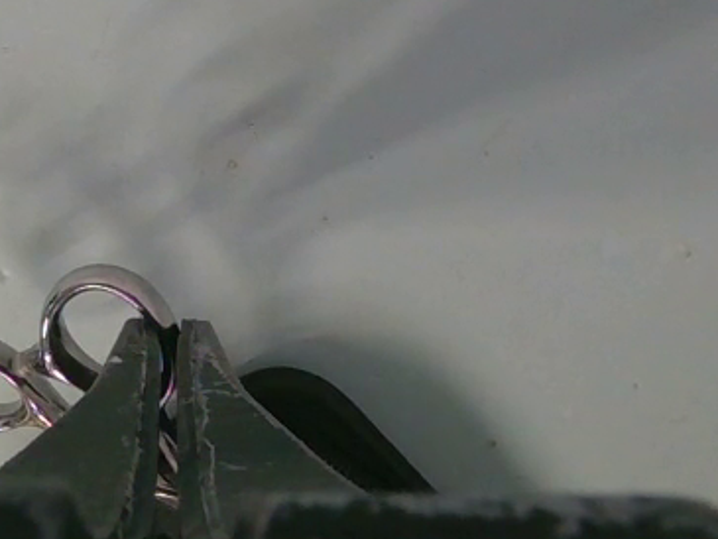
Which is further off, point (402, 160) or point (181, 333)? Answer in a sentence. Of the pair point (402, 160) and point (181, 333), the one farther out is point (402, 160).
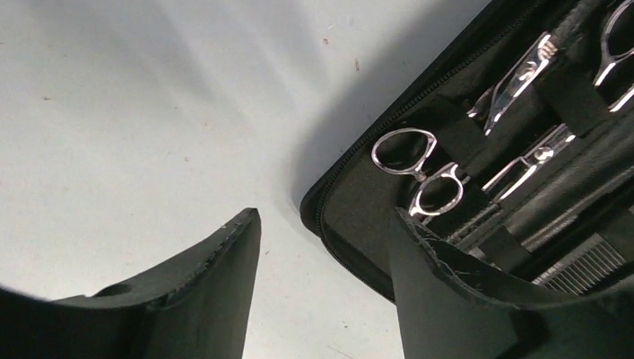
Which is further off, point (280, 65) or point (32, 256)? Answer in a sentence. Of the pair point (280, 65) and point (32, 256), the one farther out is point (32, 256).
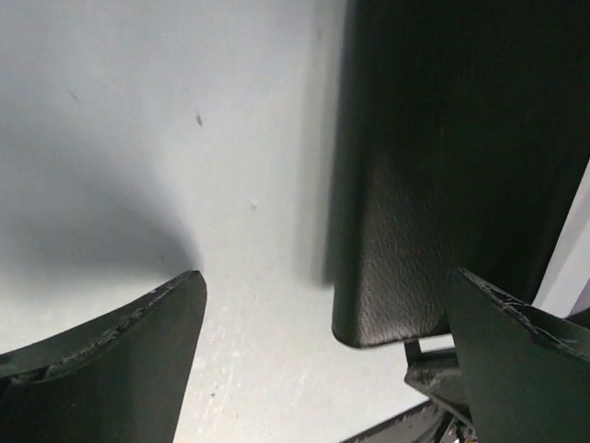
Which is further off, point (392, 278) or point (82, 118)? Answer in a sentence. Of the pair point (392, 278) and point (82, 118), the one farther out is point (392, 278).
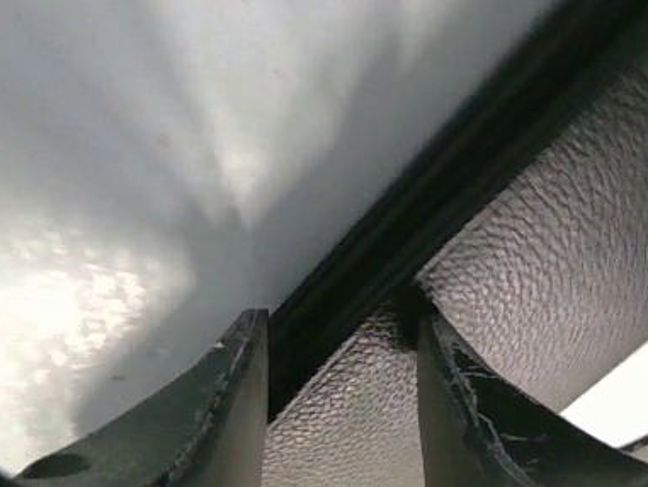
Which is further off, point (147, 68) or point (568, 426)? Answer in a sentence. Of the pair point (147, 68) and point (568, 426), the one farther out is point (147, 68).
